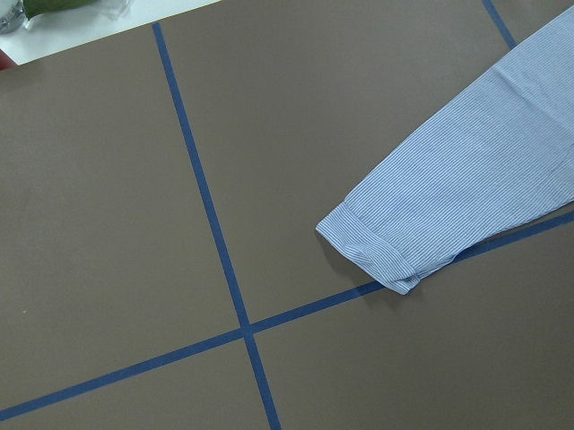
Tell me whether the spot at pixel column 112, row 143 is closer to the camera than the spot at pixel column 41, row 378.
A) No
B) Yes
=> A
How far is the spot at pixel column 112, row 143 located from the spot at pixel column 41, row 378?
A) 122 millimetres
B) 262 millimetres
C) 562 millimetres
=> B
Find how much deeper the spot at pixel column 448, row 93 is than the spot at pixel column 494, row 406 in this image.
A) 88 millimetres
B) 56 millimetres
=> A
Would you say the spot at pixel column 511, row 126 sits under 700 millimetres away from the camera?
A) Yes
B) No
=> A
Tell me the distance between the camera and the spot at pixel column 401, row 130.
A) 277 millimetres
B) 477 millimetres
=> B
